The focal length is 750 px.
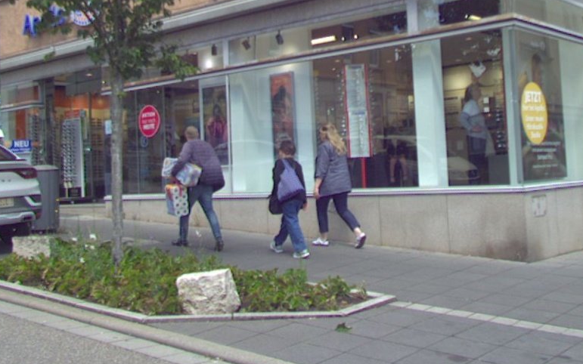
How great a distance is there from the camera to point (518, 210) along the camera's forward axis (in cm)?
896

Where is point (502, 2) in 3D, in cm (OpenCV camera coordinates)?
(286, -236, 1010)

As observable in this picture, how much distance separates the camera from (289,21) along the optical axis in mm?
11106

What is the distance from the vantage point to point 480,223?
9275 mm

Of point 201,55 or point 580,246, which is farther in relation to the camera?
point 201,55

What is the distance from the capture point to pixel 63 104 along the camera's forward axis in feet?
60.8

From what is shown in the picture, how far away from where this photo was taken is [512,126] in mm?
10124

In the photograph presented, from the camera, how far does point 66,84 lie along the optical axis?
16.4 meters

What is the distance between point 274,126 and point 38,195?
3.80 meters

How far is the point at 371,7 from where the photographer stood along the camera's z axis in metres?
10.2

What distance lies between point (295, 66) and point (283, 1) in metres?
1.21

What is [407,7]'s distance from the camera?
10.4 meters

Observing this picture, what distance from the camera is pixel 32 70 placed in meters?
15.6

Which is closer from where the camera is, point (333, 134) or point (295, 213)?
point (295, 213)

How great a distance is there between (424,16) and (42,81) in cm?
836

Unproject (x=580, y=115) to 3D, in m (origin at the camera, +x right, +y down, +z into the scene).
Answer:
(4.45, -1.01, 11.62)

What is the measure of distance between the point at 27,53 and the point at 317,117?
7098 mm

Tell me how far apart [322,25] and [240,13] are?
1288 millimetres

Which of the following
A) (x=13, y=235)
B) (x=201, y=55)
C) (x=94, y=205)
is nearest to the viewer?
(x=13, y=235)

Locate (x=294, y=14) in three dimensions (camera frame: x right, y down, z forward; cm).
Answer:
(5, -241, 1103)

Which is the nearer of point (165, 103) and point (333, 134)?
point (333, 134)

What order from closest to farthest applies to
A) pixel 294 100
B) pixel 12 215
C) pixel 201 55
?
pixel 12 215
pixel 294 100
pixel 201 55

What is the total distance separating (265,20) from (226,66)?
1607mm
